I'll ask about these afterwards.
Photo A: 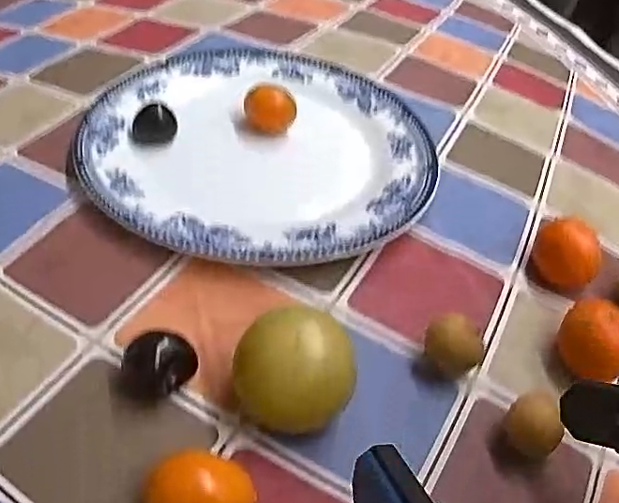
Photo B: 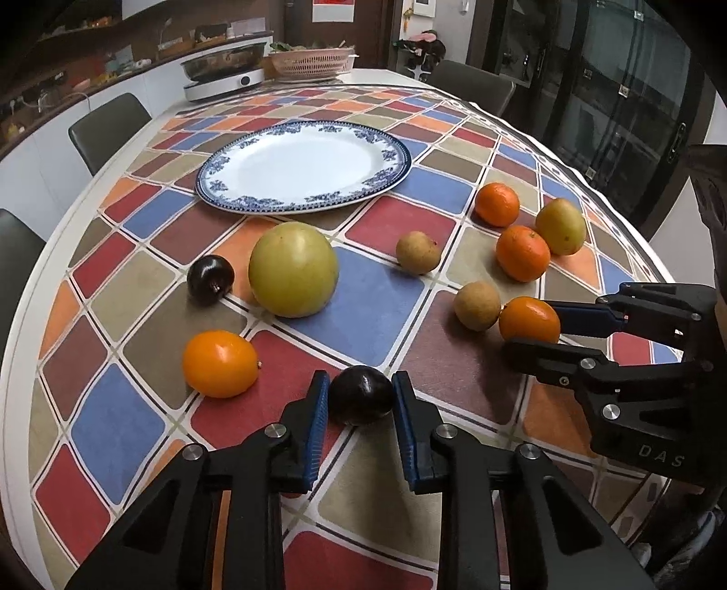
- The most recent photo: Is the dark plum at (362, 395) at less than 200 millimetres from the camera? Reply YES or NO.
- YES
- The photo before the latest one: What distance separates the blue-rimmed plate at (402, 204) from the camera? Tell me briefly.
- It's roughly 317 millimetres from the lens.
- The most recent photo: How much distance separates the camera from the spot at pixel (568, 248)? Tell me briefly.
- Somewhere near 182 millimetres.
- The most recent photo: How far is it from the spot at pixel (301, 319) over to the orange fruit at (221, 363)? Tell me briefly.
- It's about 55 millimetres.
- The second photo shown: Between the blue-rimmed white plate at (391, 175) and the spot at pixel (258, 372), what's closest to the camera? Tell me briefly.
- Should be the spot at pixel (258, 372).
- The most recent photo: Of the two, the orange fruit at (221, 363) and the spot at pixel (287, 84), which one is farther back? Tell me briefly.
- I'd go with the spot at pixel (287, 84).
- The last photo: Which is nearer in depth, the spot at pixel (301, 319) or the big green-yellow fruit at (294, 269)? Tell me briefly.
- The big green-yellow fruit at (294, 269) is closest.
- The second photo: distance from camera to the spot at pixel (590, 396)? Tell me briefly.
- Looks like 74 millimetres.
